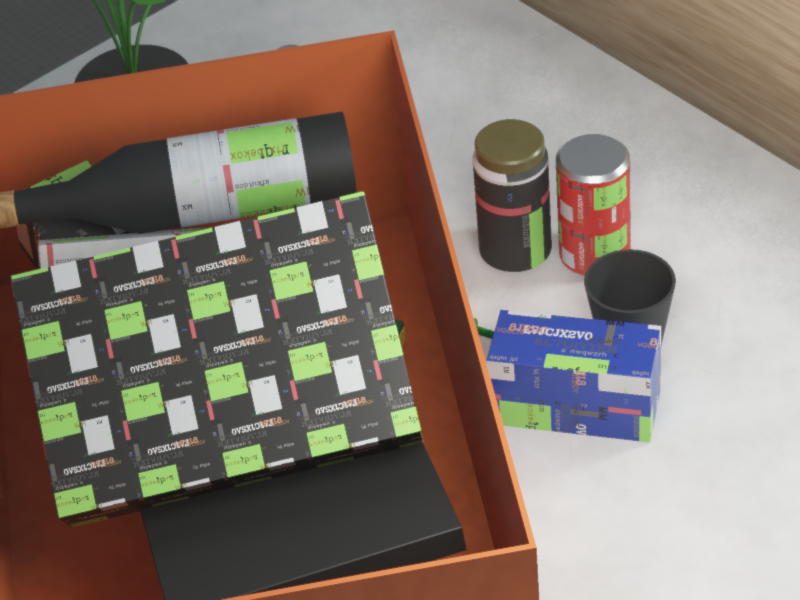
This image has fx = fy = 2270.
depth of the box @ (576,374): 1.88 m
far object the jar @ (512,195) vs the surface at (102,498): The jar @ (512,195)
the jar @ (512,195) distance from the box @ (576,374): 0.21 m
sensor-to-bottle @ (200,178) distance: 1.88 m
